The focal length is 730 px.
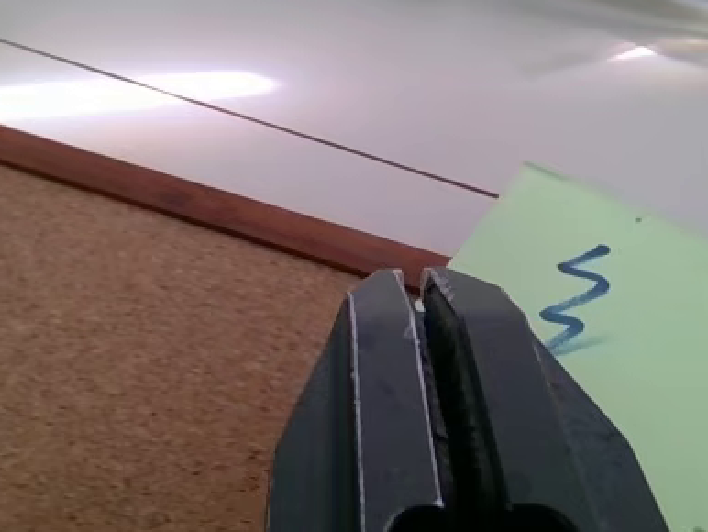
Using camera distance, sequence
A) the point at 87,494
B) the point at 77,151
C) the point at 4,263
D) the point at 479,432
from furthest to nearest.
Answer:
the point at 77,151 → the point at 4,263 → the point at 87,494 → the point at 479,432

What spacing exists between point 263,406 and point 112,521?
0.153 ft

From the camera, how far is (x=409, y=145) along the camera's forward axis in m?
0.302

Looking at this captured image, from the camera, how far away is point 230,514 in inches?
6.52

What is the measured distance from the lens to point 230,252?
23.1 centimetres

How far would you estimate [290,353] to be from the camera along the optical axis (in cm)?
20.3

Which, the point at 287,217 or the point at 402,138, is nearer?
the point at 287,217

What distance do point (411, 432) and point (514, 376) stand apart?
1.2 cm

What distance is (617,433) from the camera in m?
0.067

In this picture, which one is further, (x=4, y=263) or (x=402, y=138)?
(x=402, y=138)

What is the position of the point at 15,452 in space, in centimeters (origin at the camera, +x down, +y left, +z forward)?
(4.5, 8.2, 17.1)

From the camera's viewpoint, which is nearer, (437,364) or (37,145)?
(437,364)

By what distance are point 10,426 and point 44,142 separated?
0.124 m

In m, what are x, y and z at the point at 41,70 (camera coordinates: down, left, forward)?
(-0.090, 0.143, 0.324)

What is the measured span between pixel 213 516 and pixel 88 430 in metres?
0.040

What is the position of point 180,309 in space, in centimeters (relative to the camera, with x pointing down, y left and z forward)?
(1.3, 5.1, 21.1)

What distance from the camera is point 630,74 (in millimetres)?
371

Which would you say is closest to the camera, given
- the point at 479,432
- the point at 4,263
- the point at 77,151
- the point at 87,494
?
the point at 479,432

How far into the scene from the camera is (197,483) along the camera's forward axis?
6.72 inches

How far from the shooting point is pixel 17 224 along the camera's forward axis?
0.759 ft

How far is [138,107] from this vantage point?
30.7 centimetres

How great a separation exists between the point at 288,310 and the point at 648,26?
0.312 m

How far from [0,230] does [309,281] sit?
10.2 cm
